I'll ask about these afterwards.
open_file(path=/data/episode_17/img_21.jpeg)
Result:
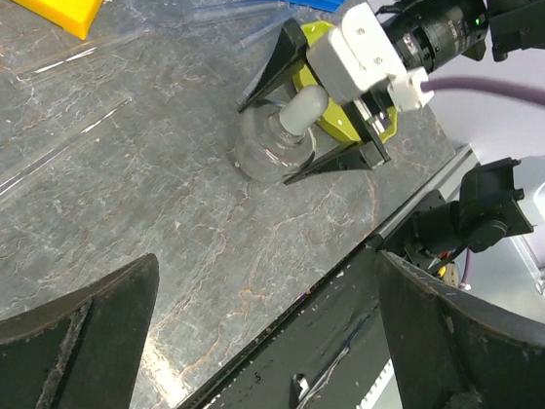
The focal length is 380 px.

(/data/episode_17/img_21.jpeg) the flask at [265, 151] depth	353 millimetres
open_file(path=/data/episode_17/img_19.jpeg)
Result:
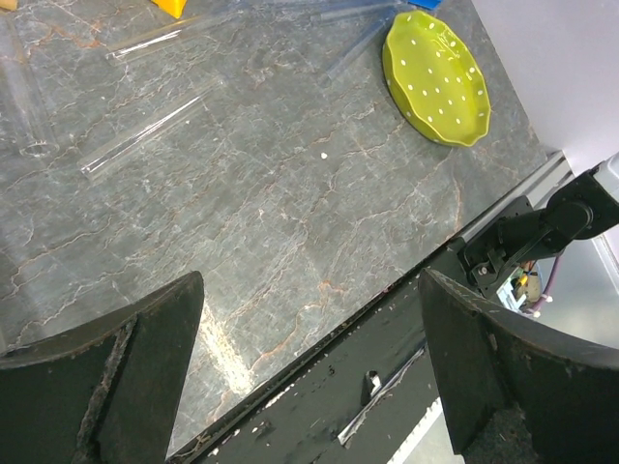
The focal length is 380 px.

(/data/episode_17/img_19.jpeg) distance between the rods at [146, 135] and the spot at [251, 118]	96 millimetres
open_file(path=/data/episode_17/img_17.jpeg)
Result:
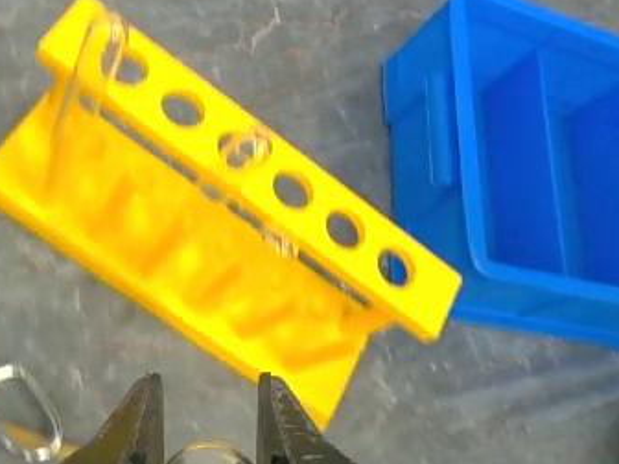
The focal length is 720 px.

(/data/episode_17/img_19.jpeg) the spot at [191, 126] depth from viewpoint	316 millimetres
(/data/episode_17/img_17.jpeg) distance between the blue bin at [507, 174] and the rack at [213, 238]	229 millimetres
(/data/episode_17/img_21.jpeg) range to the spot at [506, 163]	439 millimetres
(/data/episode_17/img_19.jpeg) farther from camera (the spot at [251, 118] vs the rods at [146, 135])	the spot at [251, 118]
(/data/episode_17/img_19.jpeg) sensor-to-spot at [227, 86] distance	344 millimetres
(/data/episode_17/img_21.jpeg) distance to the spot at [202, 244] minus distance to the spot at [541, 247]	-383 millimetres
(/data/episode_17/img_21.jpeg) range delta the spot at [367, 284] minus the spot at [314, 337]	69 millimetres
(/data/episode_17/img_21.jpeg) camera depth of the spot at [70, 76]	326 millimetres
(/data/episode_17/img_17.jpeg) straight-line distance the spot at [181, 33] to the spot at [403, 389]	263 millimetres
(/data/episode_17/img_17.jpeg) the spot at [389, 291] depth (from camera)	352 millimetres
